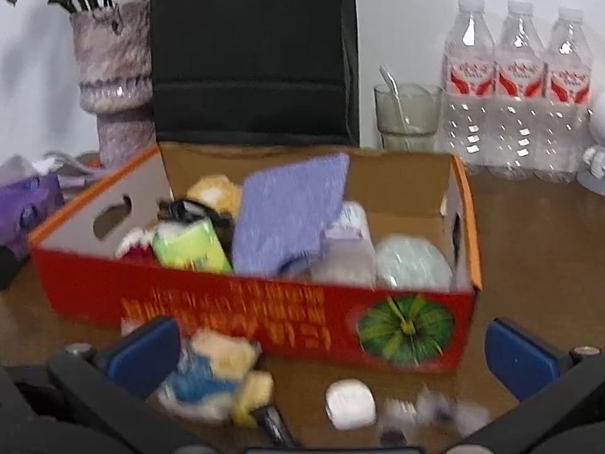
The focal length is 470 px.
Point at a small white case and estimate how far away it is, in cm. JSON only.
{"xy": [349, 404], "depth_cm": 25.7}
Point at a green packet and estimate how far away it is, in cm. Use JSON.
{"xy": [191, 246], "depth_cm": 34.3}
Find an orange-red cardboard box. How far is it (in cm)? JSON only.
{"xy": [238, 304], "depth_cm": 28.8}
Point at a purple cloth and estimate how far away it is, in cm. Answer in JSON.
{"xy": [292, 209], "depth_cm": 36.3}
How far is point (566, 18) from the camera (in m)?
0.488
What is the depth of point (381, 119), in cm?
56.8
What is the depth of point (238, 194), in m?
0.419
